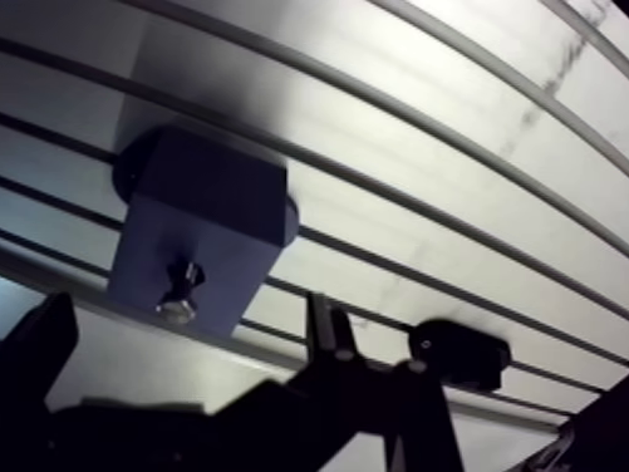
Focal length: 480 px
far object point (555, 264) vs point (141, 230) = Point (555, 264).
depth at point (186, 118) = 256 millimetres.
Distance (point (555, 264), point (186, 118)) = 276 millimetres.
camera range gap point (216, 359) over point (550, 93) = 129 millimetres.
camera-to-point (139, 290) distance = 240 millimetres.
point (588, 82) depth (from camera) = 240 millimetres.
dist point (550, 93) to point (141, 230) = 235 millimetres.
